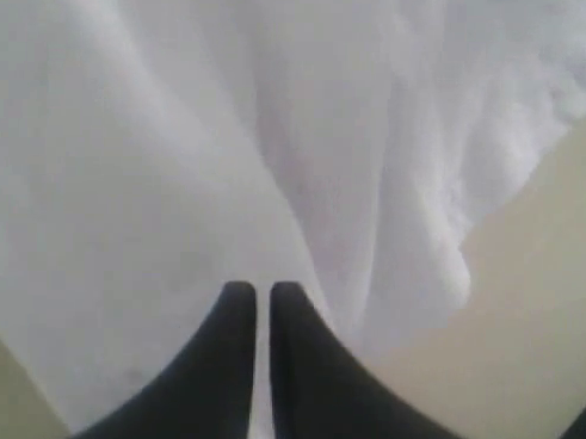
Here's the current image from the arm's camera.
Can you tell how far the point at (x=499, y=101) is from the camera (cm)?
Answer:
21.2 cm
Can you tell how far the point at (x=310, y=148) is from the camera (cm)?
Answer:
17.6 cm
Can you tell how far the point at (x=561, y=101) is from the camera (cm)?
Answer:
22.7 cm
Can you tell how far the point at (x=2, y=187) is from the camera (cm)?
Answer:
13.7 cm
